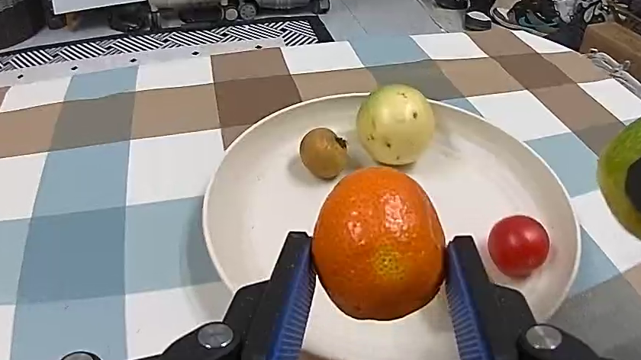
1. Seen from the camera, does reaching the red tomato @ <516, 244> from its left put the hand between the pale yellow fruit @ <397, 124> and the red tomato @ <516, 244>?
yes
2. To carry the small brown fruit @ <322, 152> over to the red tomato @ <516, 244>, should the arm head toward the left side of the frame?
no
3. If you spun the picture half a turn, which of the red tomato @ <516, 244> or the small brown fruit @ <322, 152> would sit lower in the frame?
the small brown fruit
